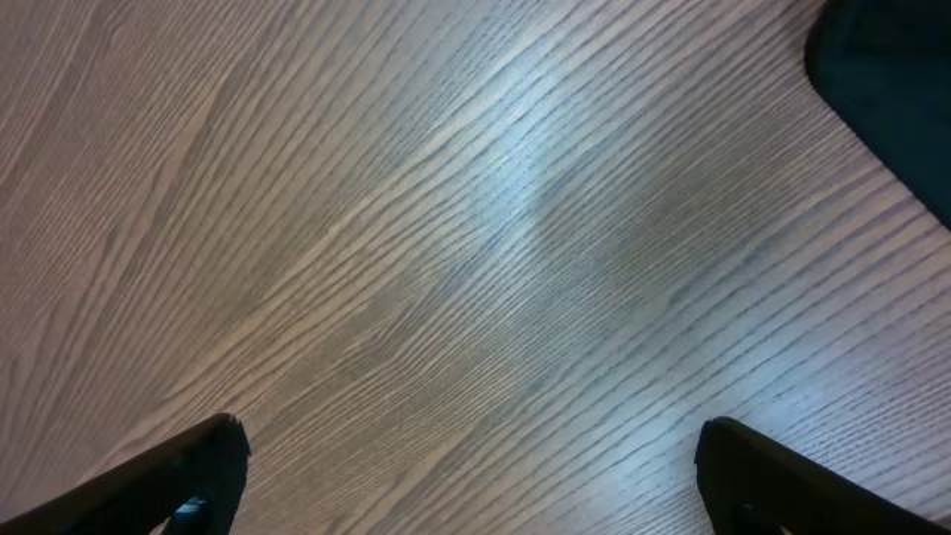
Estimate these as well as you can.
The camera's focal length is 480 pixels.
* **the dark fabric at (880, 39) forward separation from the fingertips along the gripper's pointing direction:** 17 cm
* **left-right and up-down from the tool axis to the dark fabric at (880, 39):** right: 18 cm and up: 7 cm
